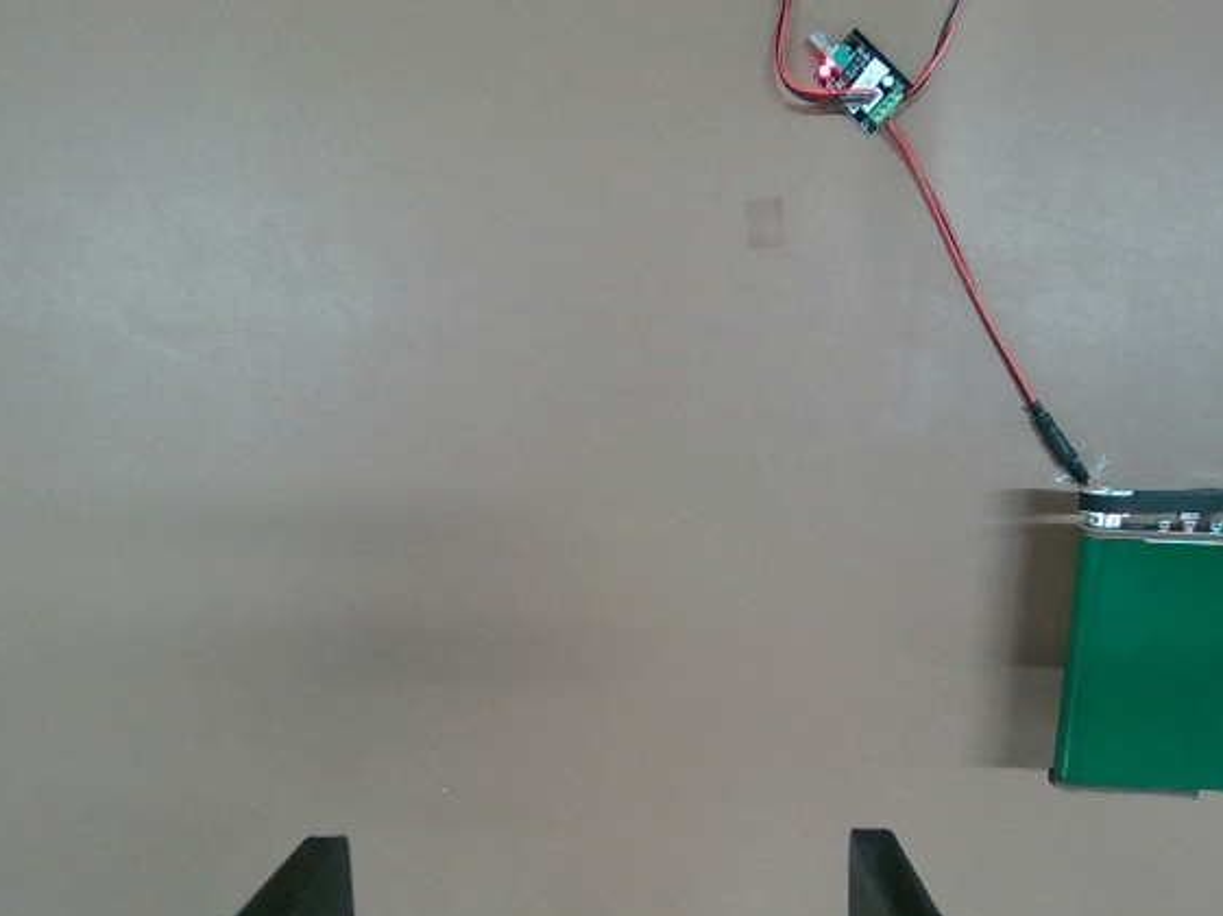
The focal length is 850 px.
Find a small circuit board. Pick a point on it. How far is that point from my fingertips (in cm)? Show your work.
Where the fingertips would meet: at (605, 852), depth ~ 16.4 cm
Small circuit board: at (853, 64), depth ~ 48.7 cm
Ahead = object depth - fingertip depth = 48.7 - 16.4 = 32.3 cm
Right of the fingertips ~ 12.3 cm
Down from the fingertips ~ -33.4 cm
Total distance = sqrt(ahead**2 + right**2 + down**2) = sqrt(32.3**2 + 12.3**2 + (-33.4)**2) = 48.1 cm
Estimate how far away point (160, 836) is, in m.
0.614
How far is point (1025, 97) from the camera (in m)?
0.492
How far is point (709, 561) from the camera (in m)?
0.555
